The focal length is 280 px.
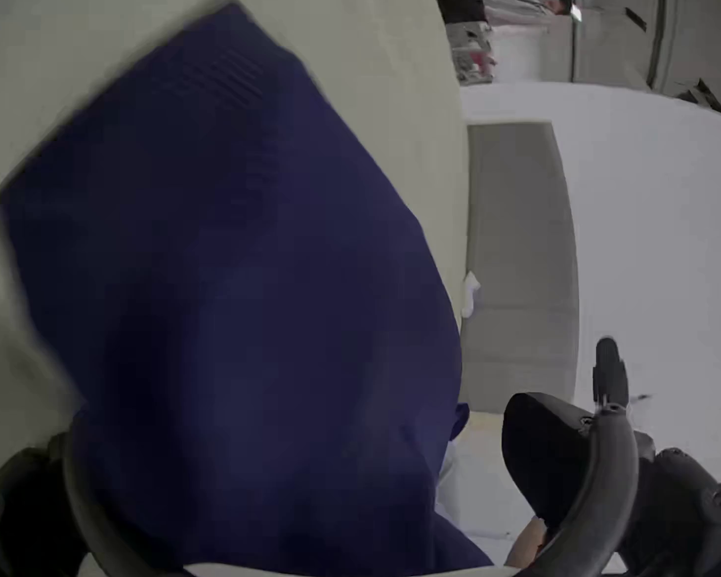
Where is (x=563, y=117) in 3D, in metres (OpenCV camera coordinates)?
(0.975, -0.793, 0.940)

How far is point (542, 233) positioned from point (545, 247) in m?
0.050

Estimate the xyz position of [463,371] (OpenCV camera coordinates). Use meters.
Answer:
(0.299, 0.246, 0.768)

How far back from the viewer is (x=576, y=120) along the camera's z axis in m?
0.907

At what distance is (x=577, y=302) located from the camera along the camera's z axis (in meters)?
0.681

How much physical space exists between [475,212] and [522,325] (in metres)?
0.407

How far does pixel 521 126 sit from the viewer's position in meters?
0.892

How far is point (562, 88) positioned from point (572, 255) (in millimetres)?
1068

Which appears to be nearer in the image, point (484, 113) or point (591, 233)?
point (591, 233)

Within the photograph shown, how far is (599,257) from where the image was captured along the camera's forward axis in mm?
725

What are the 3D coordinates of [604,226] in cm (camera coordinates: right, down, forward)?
(88.6, -20.7, 75.0)

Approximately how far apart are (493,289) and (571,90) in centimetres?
127.4

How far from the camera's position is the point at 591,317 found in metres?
0.682

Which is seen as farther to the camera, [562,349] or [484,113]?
[484,113]

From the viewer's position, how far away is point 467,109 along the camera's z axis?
1.170 m

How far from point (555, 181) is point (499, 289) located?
1.504 feet

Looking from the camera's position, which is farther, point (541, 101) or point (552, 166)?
point (541, 101)

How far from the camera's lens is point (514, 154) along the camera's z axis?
0.877m

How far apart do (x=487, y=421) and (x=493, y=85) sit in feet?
5.244

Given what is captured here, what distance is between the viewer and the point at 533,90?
3.433 ft

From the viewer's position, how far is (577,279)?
2.315ft
